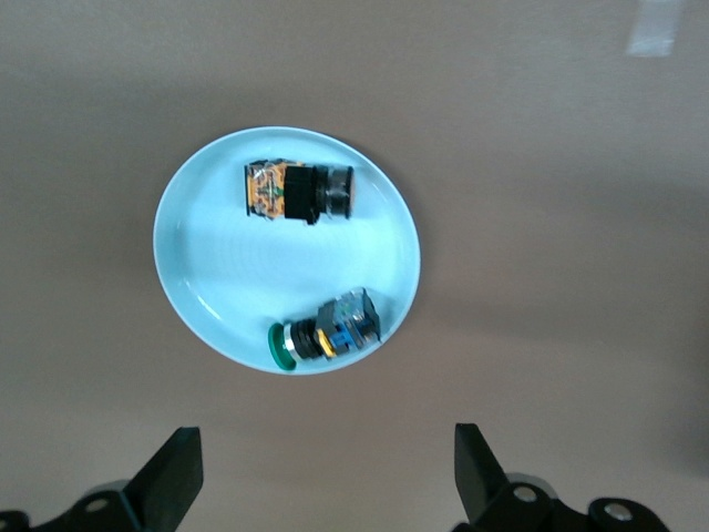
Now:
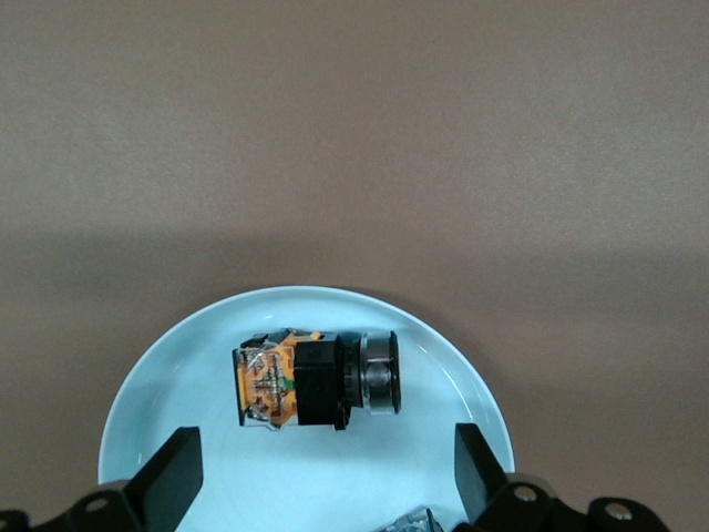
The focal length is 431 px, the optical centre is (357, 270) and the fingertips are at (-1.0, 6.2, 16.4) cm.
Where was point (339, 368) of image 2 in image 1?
[313, 185]
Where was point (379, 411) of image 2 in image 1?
[336, 216]
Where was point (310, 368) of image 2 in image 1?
[294, 182]
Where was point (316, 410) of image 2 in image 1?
[296, 210]
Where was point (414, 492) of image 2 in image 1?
[357, 276]
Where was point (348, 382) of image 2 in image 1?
[318, 194]
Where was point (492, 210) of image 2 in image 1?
[431, 89]
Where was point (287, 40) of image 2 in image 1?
out of view
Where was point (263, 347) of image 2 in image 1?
[264, 166]
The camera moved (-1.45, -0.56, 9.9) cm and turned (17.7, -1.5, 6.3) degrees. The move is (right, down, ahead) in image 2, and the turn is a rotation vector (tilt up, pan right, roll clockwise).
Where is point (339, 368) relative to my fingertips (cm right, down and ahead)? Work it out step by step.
Match in image 1: (313, 185)
Lens distortion: small
Without the rotation = (313, 185) rotated by (-17.7, 1.5, -6.3) degrees = (323, 324)
Parallax in y = 324 − 368 = -44 px
Pixels from centre = 324 − 270 = 54 px
Depth = (focal length × move down − pixels from centre × move ahead) / parallax = (431 × (-0.56) − 54 × 9.9) / (-44) = (-241.36 − 534.6) / (-44) = -775.96 / (-44) = 17.6 cm
Right of the camera = (x − centre x) × depth / focal length = (339 − 357) × 17.6 / 431 = -0.7 cm
Down from the camera = (y − centre y) × depth / focal length = (368 − 270) × 17.6 / 431 = 4.0 cm
Offset = (right, down, depth) − fingertips = (-0.7, 4.0, 17.6) − (-1.0, 6.2, 16.4) = (0.3, -2.2, 1.2) cm
Between the fingers? no
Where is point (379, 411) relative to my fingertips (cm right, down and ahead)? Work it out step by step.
Match in image 1: (336, 216)
Lens distortion: small
Without the rotation = (336, 216) rotated by (-17.7, 1.5, -6.3) degrees = (349, 352)
Parallax in y = 352 − 411 = -59 px
Pixels from centre = 352 − 270 = 82 px
Depth = (focal length × move down − pixels from centre × move ahead) / parallax = (431 × (-0.56) − 82 × 9.9) / (-59) = (-241.36 − 811.8) / (-59) = -1053.16 / (-59) = 17.9 cm
Right of the camera = (x − centre x) × depth / focal length = (379 − 357) × 17.9 / 431 = 0.9 cm
Down from the camera = (y − centre y) × depth / focal length = (411 − 270) × 17.9 / 431 = 5.9 cm
Offset = (right, down, depth) − fingertips = (0.9, 5.9, 17.9) − (-1.0, 6.2, 16.4) = (1.9, -0.3, 1.5) cm
Between the fingers? maybe
